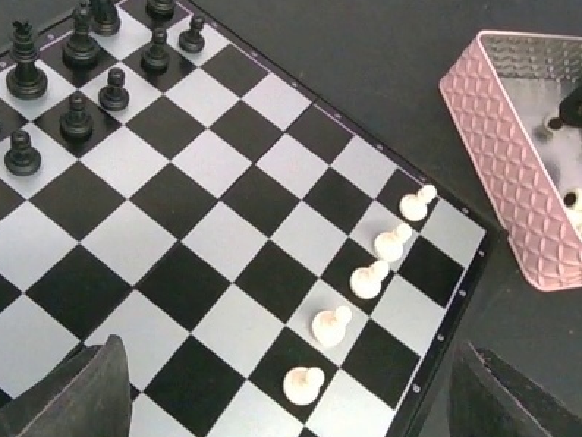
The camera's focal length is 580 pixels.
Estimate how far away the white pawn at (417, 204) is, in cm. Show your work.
Real size: about 2.2 cm
Endpoints: (400, 213), (436, 196)
Size in pixels = sqrt((436 - 400)^2 + (213 - 196)^2) = 40 px
Distance from the camera = focal length * real size / size in pixels = 580 * 2.2 / 40 = 31.9 cm
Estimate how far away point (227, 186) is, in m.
0.298
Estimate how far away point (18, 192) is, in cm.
26.0
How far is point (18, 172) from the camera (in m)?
0.263
